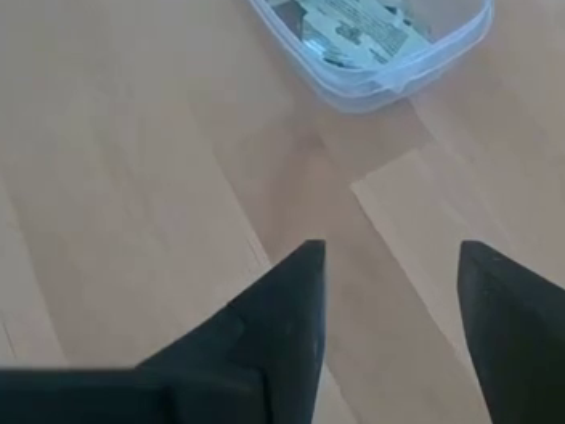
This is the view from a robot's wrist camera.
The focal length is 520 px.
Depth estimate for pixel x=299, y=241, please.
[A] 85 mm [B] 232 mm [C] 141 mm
B
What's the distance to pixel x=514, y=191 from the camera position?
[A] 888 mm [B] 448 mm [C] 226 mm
C
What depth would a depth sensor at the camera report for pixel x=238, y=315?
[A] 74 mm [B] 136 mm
A
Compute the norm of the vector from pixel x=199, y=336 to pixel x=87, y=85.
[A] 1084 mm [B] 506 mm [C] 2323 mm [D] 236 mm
D
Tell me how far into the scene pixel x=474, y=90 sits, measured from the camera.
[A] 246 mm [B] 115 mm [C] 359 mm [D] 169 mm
A
